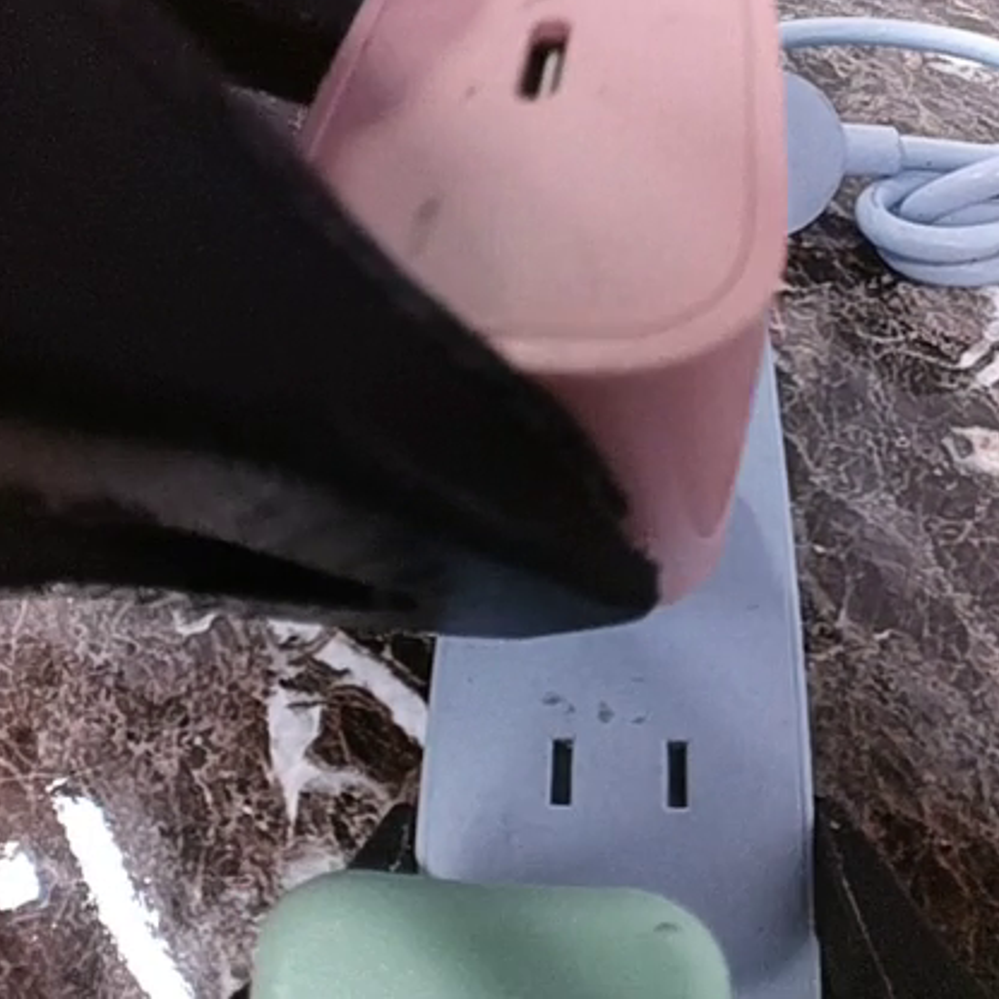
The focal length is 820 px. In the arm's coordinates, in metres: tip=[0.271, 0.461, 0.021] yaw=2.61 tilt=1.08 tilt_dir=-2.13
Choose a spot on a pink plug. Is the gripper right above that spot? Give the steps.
Pink plug: pixel (546, 121)
Where the gripper would land: (615, 842)
Offset right in the picture ~ -0.006 m
Offset up in the picture ~ 0.024 m
Picture right, in the arm's axes = (cos(yaw), sin(yaw)) = (cos(2.61), sin(2.61)) = (-0.862, 0.507)
Picture up, in the arm's axes = (-sin(yaw), cos(yaw)) = (-0.507, -0.862)
Move = offset right * picture right + offset up * picture up = -0.006 * (-0.862, 0.507) + 0.024 * (-0.507, -0.862) = (-0.007, -0.024) m
New position = tip + move = (0.271, 0.461) + (-0.007, -0.024) = (0.264, 0.437) m
Distance to move = sqrt((-0.007)**2 + (-0.024)**2) = 0.025 m
Lined up (within 0.02 m)? 0.025 >= 0.02, so no
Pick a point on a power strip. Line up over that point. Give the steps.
Power strip: pixel (620, 757)
Where the gripper would land: (615, 842)
Offset right in the picture ~ 0.000 m
Offset up in the picture ~ 0.007 m
Picture right, in the arm's axes = (cos(yaw), sin(yaw)) = (cos(2.61), sin(2.61)) = (-0.862, 0.507)
Picture up, in the arm's axes = (-sin(yaw), cos(yaw)) = (-0.507, -0.862)
Move = offset right * picture right + offset up * picture up = 0.000 * (-0.862, 0.507) + 0.007 * (-0.507, -0.862) = (-0.004, -0.006) m
New position = tip + move = (0.271, 0.461) + (-0.004, -0.006) = (0.267, 0.455) m
Distance to move = sqrt((-0.004)**2 + (-0.006)**2) = 0.007 m
Lined up before moving (within 0.02 m)? 0.007 < 0.02, so yes
